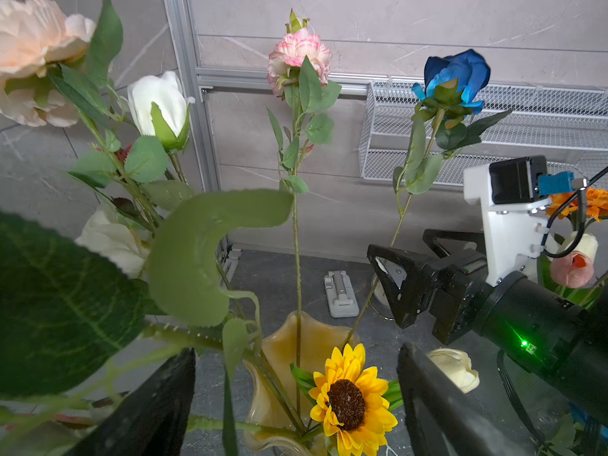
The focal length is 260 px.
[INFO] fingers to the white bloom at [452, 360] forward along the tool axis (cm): 6
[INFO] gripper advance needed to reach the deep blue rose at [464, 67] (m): 0.21
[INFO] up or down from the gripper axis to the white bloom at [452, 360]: down
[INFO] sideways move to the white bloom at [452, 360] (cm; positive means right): 12
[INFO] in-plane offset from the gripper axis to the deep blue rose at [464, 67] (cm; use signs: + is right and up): (16, 10)
